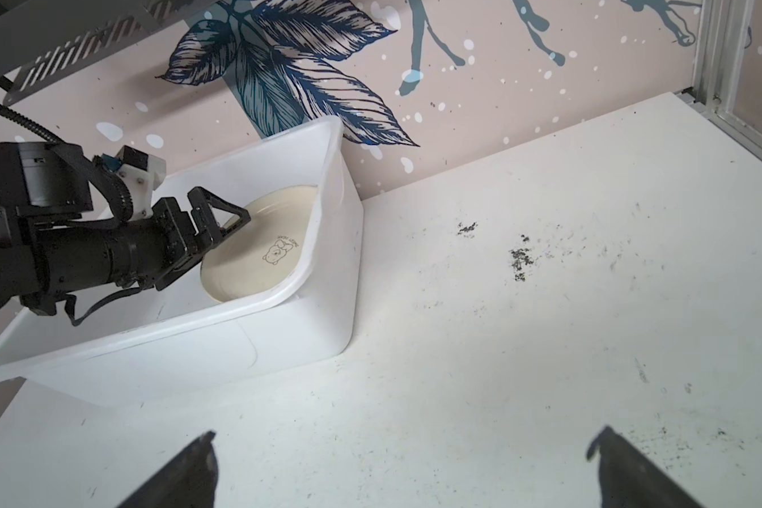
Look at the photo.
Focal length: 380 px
**What's the sideways correction so the jaws line up with the white plastic bin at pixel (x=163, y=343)? Roughly is fine.**
9 inches left

**Say the depth of the white plastic bin. Roughly is fine.**
about 15 inches

